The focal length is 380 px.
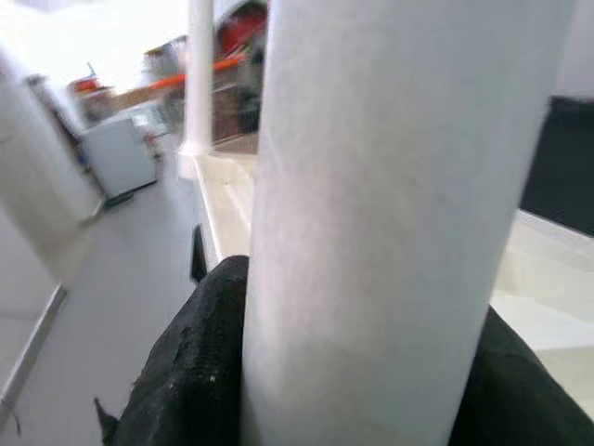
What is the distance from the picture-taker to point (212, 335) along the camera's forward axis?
0.06 m

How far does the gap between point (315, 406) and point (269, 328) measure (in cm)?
1.3

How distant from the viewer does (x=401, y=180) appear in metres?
0.06

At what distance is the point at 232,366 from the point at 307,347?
0.045 ft

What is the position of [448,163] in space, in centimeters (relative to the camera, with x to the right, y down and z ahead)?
(2.2, -0.9, 5.5)

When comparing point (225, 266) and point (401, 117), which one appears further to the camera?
point (225, 266)

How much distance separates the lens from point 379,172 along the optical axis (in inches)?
2.17

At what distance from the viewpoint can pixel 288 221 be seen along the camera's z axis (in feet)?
0.19

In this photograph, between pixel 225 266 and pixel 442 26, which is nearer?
pixel 442 26

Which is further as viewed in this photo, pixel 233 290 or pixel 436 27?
pixel 233 290

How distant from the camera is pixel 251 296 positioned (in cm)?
6.1

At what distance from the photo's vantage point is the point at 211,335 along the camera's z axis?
61 mm

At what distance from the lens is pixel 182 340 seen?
60mm

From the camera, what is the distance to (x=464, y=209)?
57 millimetres

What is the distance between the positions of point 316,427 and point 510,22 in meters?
0.06

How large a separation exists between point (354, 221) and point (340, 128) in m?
0.01

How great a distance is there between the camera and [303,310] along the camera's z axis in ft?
0.18

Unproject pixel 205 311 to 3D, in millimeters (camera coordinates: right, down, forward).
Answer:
(-16, 15, 65)

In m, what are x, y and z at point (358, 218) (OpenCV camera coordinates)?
(0.009, -0.001, 0.056)
